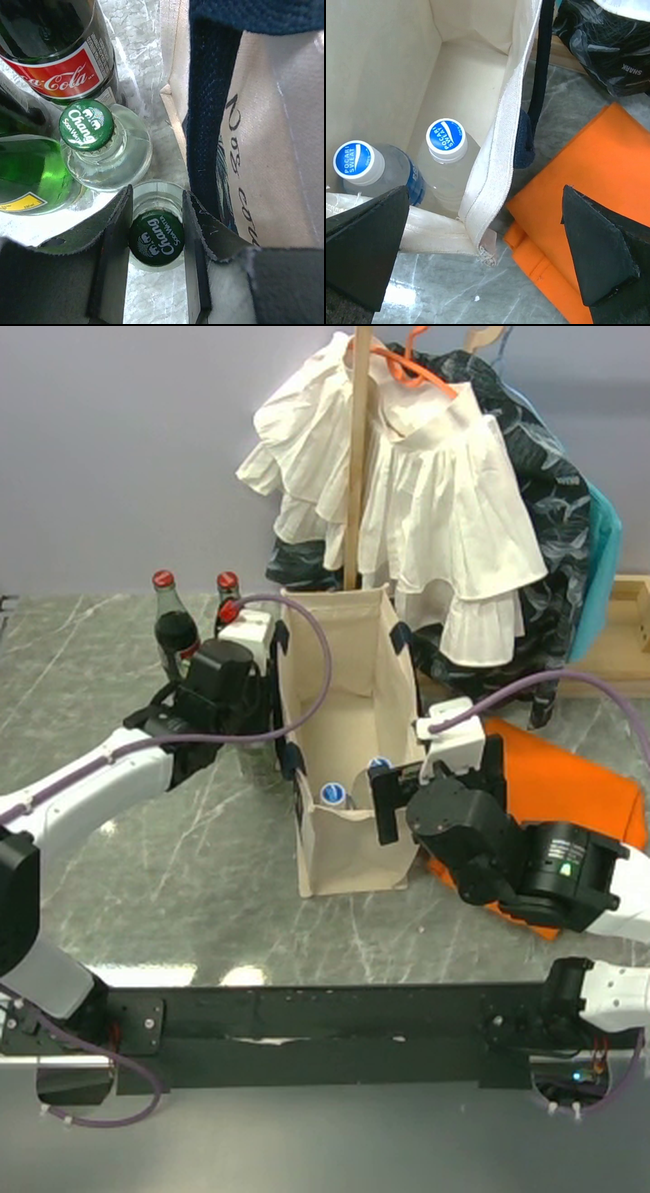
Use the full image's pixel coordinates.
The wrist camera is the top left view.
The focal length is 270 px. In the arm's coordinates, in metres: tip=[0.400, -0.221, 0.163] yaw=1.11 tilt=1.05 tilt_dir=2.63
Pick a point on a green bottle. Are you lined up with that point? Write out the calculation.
Green bottle: pixel (17, 175)
Spot straight below the gripper: (160, 194)
Gap right in the picture ≈ -0.087 m
Gap up in the picture ≈ 0.011 m
Picture right, in the arm's axes = (cos(yaw), sin(yaw)) = (cos(1.11), sin(1.11)) = (0.445, 0.896)
Picture up, in the arm's axes = (-sin(yaw), cos(yaw)) = (-0.896, 0.445)
Move = gap right × picture right + gap up × picture up = -0.087 × (0.445, 0.896) + 0.011 × (-0.896, 0.445) = (-0.049, -0.073) m
Goal = tip + move = (0.400, -0.221) + (-0.049, -0.073) = (0.351, -0.294) m
Length of the move = √((-0.049)² + (-0.073)²) = 0.088 m
Lined up (within 0.02 m)? 0.088 ≥ 0.02, so no
